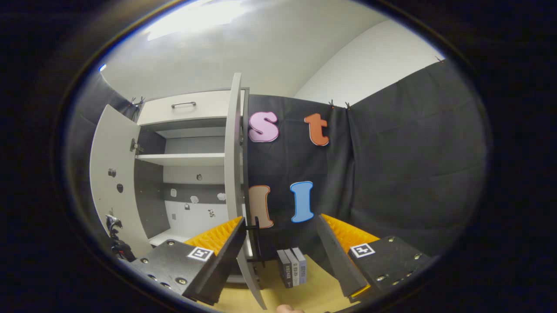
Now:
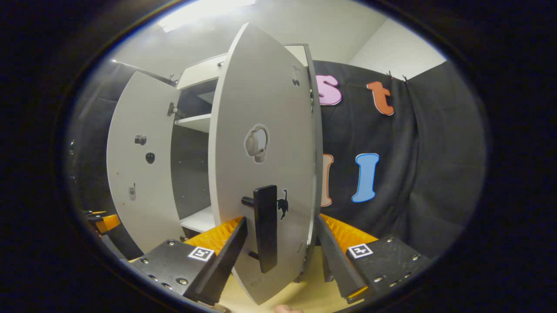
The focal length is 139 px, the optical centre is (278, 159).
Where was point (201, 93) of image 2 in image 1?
[159, 130]
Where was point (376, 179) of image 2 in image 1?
[312, 202]
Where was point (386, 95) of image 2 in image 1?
[323, 126]
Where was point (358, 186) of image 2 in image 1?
[296, 209]
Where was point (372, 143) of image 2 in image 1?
[306, 172]
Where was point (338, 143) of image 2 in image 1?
[273, 175]
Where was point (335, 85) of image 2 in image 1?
[274, 121]
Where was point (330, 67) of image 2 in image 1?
[273, 102]
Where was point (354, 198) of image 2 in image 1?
[293, 219]
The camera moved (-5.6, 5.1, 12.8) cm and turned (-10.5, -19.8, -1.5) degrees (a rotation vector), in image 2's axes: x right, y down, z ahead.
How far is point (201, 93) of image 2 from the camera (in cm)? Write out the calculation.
Match in image 1: (159, 130)
Lens distortion: too large to triangulate
Depth: about 46.8 cm
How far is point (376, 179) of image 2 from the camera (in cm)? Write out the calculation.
Match in image 1: (312, 202)
Lens distortion: too large to triangulate
Depth: about 63.0 cm
